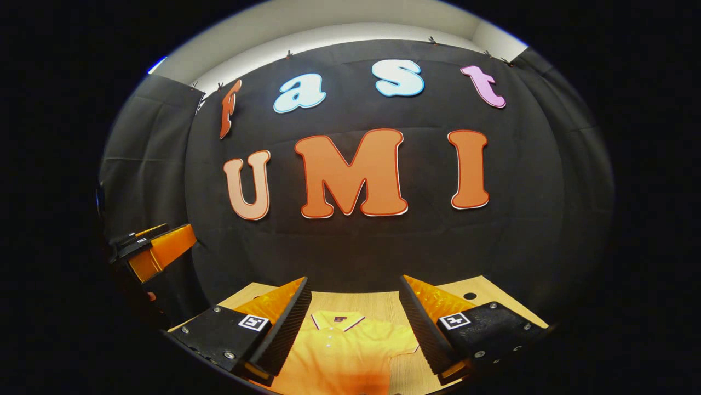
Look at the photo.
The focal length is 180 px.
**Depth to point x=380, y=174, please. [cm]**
54

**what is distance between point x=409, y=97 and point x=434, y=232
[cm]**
54

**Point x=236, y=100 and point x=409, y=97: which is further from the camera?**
point x=236, y=100

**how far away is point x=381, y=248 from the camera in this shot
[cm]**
58

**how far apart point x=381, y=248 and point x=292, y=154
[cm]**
48

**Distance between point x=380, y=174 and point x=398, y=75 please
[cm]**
46

